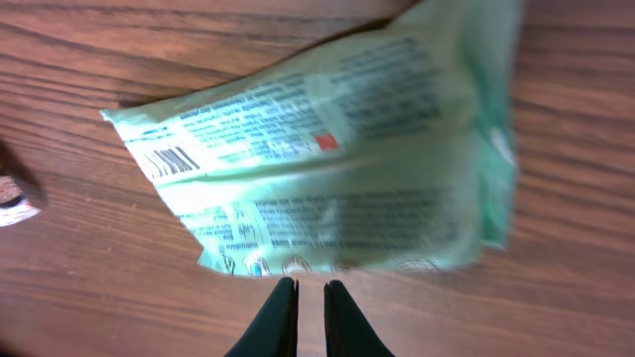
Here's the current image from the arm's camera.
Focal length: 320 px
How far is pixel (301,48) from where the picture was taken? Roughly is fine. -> 0.09 meters
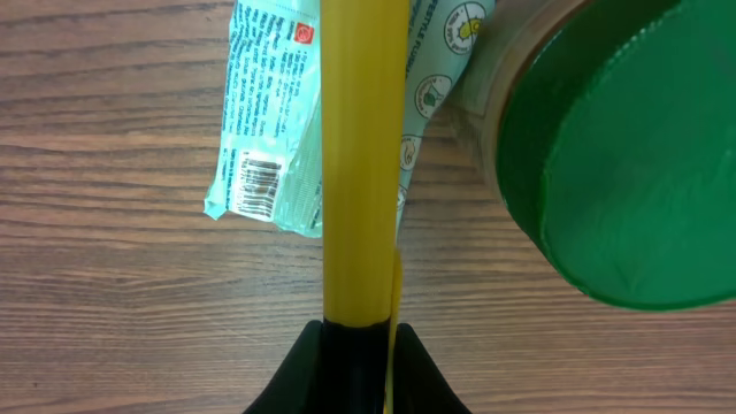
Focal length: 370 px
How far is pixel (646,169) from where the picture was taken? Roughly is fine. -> 0.07 meters
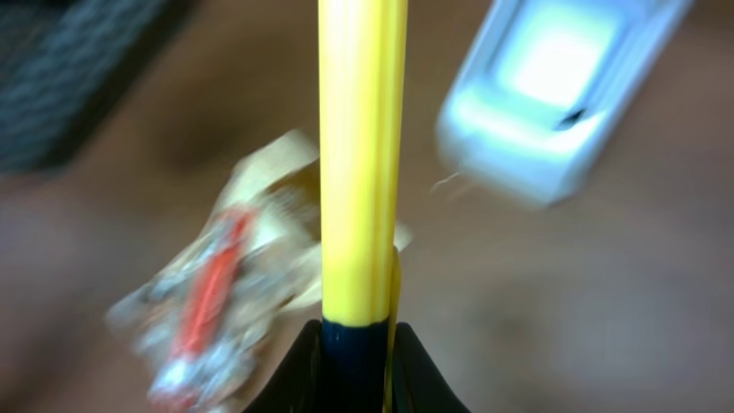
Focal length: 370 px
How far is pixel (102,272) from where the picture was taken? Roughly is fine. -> 0.40 meters
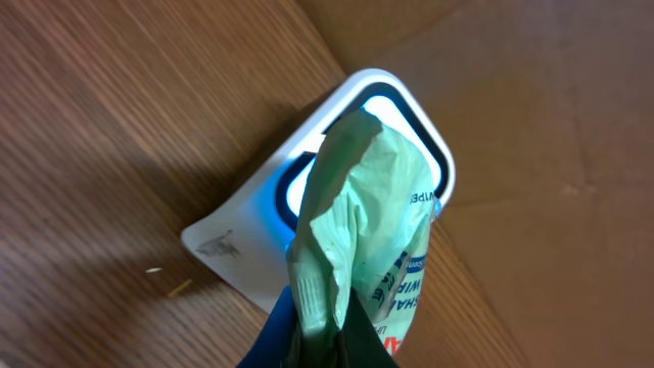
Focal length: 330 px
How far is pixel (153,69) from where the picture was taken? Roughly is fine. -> 0.19 meters
